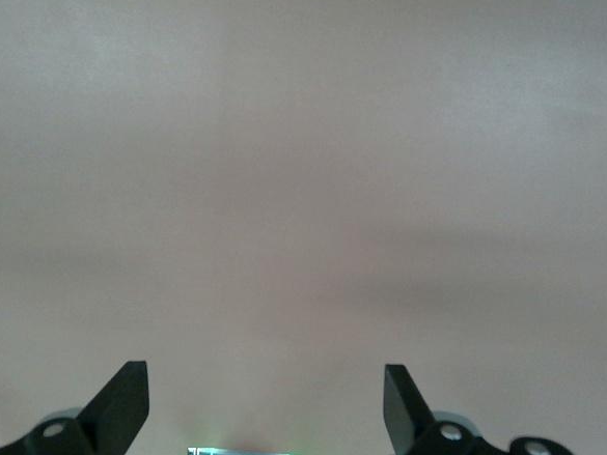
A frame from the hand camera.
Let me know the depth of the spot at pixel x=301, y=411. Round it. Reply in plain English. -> I'd say 69 cm.
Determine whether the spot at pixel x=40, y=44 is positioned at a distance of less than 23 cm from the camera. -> No.
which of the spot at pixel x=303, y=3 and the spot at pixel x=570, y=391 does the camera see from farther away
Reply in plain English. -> The spot at pixel x=570, y=391 sits farther back.
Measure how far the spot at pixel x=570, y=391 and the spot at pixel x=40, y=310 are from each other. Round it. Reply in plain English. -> About 89 cm apart.
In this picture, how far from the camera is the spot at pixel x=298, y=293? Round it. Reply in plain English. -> Estimated at 63 cm.
